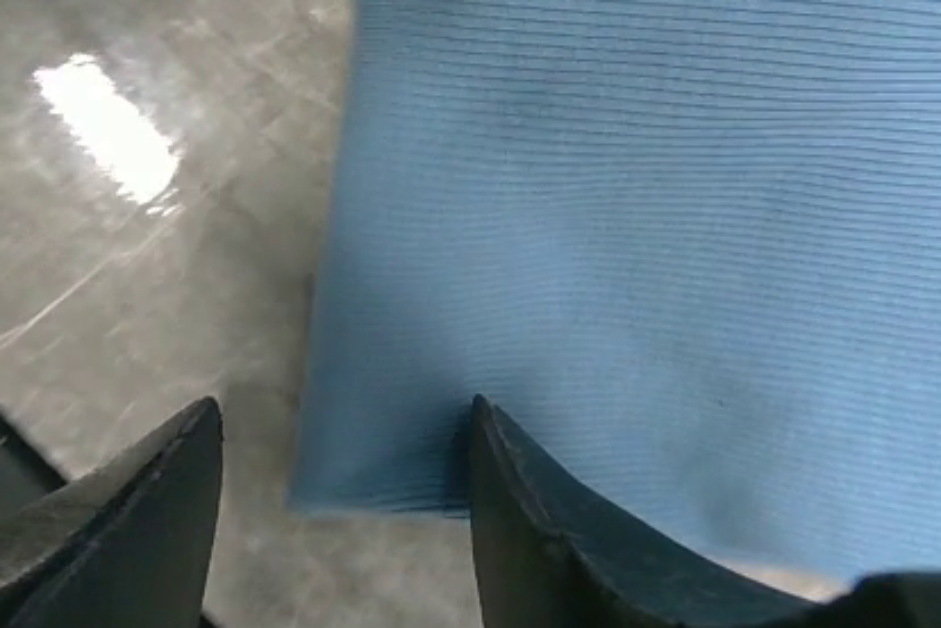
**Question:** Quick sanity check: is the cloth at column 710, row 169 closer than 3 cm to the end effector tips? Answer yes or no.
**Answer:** no

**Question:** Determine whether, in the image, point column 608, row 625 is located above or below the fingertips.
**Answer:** below

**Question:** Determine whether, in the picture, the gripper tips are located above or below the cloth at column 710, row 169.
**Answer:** below

